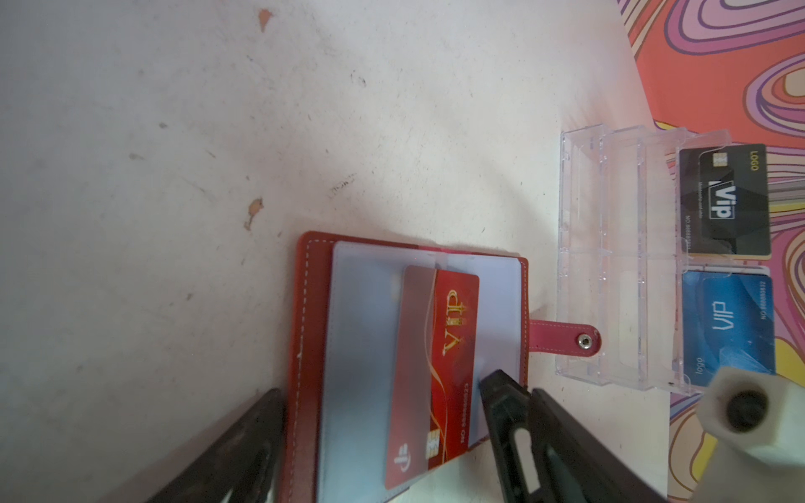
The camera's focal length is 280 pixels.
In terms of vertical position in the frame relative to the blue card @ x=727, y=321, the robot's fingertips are further down.
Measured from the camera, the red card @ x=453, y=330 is 14.1 centimetres away.
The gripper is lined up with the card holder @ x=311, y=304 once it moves 3.3 centimetres to the left and 2.6 centimetres up.
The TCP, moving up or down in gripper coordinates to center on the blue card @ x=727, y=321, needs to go 5.9 centimetres down.
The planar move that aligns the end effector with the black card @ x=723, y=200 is 26.1 centimetres to the right and 1.7 centimetres up.
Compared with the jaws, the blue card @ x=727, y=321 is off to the right.
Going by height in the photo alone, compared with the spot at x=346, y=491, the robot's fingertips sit higher.
